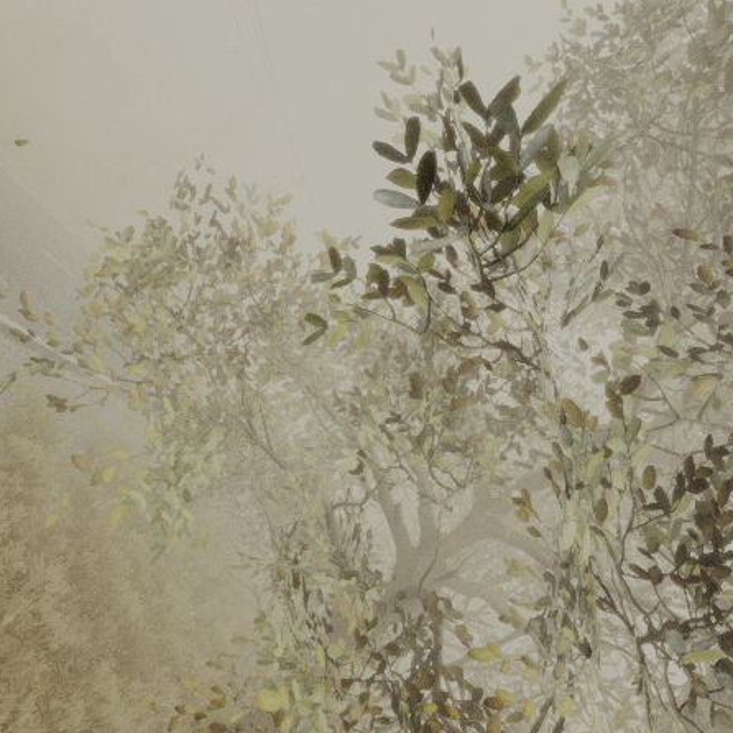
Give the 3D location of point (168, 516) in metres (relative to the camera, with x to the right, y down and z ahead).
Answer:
(-1.69, 1.27, 4.69)

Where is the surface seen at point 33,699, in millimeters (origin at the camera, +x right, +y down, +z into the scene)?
(-3024, 3006, 5150)

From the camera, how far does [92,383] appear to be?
37.3 ft

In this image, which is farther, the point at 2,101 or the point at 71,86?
the point at 71,86

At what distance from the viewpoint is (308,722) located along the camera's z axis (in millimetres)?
3619

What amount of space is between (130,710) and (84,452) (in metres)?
4.34

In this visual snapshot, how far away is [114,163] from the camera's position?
29486mm

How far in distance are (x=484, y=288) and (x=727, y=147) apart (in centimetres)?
630

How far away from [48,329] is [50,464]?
167 inches

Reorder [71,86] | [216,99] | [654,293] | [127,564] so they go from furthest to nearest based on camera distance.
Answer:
[216,99] > [71,86] > [127,564] > [654,293]

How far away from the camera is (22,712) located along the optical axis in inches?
201

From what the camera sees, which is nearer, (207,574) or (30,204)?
(207,574)

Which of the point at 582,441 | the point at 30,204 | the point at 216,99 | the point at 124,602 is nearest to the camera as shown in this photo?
the point at 582,441

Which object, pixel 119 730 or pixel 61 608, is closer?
pixel 119 730

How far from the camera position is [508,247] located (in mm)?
2238

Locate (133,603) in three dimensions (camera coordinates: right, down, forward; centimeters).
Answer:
(-303, 307, 727)

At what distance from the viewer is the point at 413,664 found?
15.7 ft

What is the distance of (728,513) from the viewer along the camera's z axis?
231 cm

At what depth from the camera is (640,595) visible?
6716mm

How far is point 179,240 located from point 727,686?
5178 mm

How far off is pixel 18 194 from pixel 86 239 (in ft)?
17.5

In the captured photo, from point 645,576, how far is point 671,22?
160 inches
